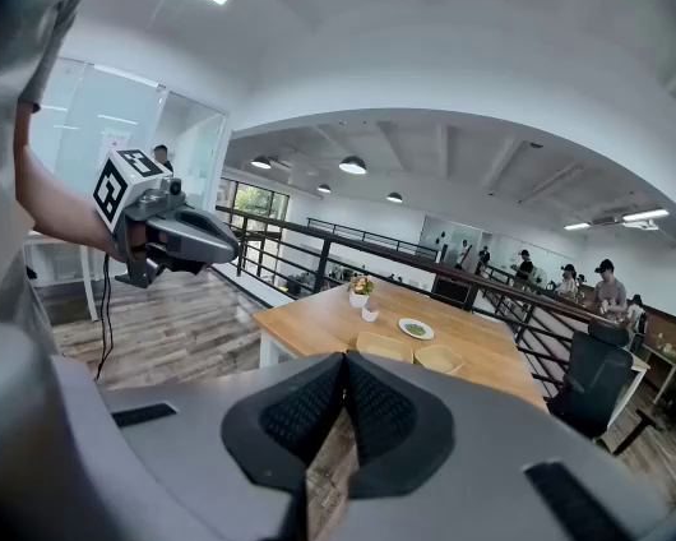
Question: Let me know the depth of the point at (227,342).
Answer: Around 59 in

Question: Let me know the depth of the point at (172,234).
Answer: Around 7 in

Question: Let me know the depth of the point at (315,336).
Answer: Around 24 in

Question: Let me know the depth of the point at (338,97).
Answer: Around 59 in

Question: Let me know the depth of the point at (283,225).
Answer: Around 81 in

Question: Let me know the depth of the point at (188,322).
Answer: Around 61 in

